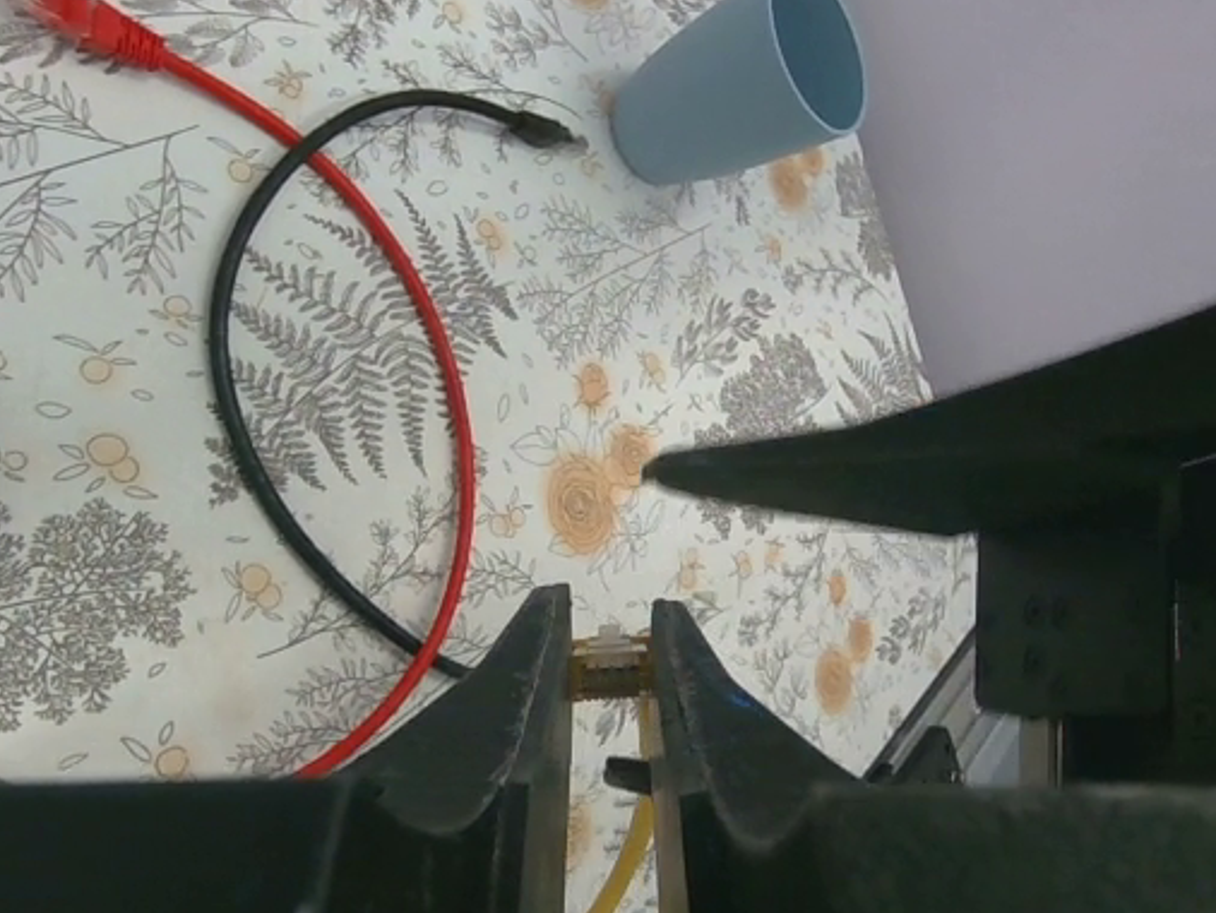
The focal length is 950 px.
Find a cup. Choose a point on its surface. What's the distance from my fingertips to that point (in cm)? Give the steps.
Where the fingertips would meet: pixel (611, 617), depth ≈ 14.9 cm
Cup: pixel (753, 85), depth ≈ 39.7 cm
Ahead = object depth − fingertip depth = 39.7 − 14.9 = 24.8 cm
Right of the fingertips ≈ 5.8 cm
Down from the fingertips ≈ -19.5 cm
Straight-line distance = √(ahead² + right² + down²) = √(24.8² + 5.8² + (-19.5)²) = 32.1 cm
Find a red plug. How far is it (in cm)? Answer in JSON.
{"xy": [87, 20], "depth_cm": 27.6}
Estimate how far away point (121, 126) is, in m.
0.29
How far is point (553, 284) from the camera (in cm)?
42.3
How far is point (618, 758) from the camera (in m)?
0.40
